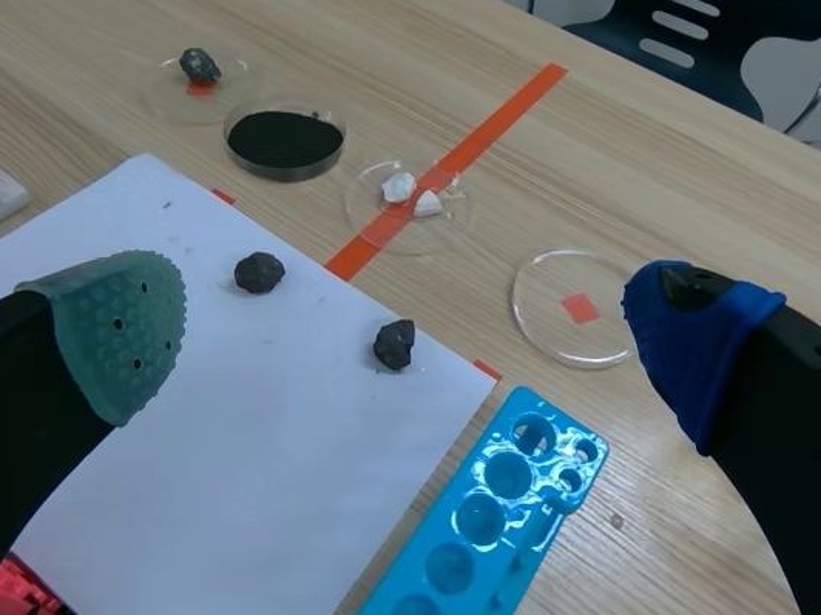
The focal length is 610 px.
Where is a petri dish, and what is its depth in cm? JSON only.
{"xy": [568, 292], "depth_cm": 41.0}
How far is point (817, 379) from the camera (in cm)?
7.5
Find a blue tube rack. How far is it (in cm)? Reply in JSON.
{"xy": [456, 584], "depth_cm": 22.8}
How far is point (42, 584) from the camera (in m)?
0.267
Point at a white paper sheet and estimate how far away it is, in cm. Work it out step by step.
Pixel: (229, 515)
Opposite edges: (45, 581), (284, 242)
Span in the image = sqrt((284 - 45)^2 + (581 - 242)^2) = 415 px
Actual span: about 21.6 cm
Depth = focal length * actual span / span in the image = 610 * 21.6 / 415 = 31.7 cm
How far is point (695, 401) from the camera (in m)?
0.100
